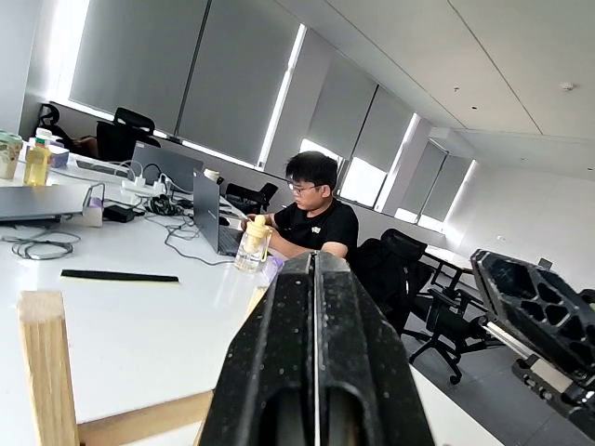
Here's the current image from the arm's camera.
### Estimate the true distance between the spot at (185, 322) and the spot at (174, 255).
327 millimetres

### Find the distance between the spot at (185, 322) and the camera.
It's about 554 millimetres away.

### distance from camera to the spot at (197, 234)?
Estimated at 1065 millimetres.

